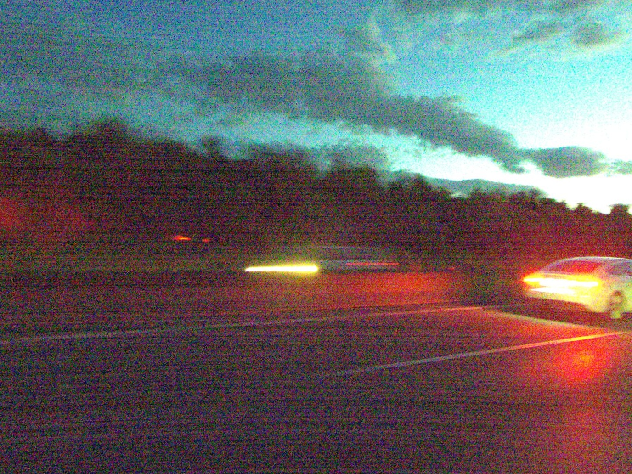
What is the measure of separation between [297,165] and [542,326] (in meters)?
46.5

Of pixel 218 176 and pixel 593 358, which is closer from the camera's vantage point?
pixel 593 358

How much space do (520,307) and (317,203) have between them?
33341mm

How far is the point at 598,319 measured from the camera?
33.5 ft

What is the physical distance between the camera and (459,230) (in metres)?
50.1

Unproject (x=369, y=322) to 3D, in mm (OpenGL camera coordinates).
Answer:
(1063, -1638, -8942)

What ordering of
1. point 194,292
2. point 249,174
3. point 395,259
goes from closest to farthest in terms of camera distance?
point 194,292
point 395,259
point 249,174

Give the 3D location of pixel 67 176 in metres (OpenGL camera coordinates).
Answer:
(-16.94, 3.95, -31.24)

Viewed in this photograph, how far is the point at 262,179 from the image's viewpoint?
46.5 metres

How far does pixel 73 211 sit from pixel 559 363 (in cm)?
3519

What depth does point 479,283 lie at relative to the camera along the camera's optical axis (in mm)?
8835

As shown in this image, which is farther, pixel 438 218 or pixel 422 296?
pixel 438 218

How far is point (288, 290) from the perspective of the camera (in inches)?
415

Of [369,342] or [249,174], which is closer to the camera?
[369,342]

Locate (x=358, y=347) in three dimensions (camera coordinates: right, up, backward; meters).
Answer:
(0.64, -1.59, -6.72)

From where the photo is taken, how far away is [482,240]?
2010 inches

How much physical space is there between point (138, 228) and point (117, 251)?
353cm

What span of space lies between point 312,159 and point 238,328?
47.5 m

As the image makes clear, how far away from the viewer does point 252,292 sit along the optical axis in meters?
10.1

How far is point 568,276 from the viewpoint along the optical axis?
910 cm

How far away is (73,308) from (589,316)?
10881mm

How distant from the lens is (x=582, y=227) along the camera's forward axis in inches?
2436

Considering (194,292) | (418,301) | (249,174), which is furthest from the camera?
(249,174)
